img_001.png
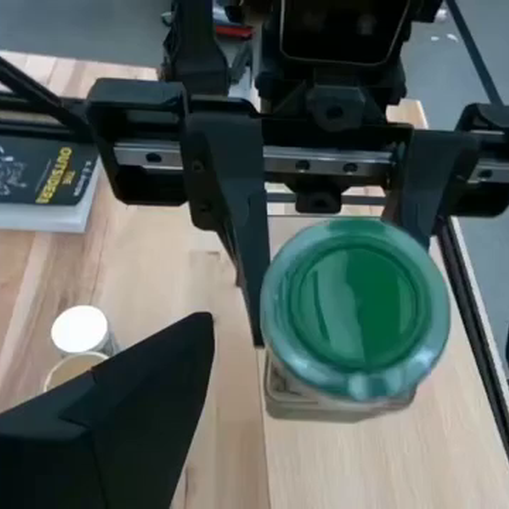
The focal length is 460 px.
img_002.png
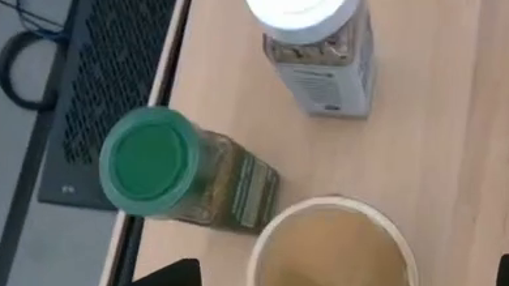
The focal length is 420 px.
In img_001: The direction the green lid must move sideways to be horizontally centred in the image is left.
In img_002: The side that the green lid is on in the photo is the left.
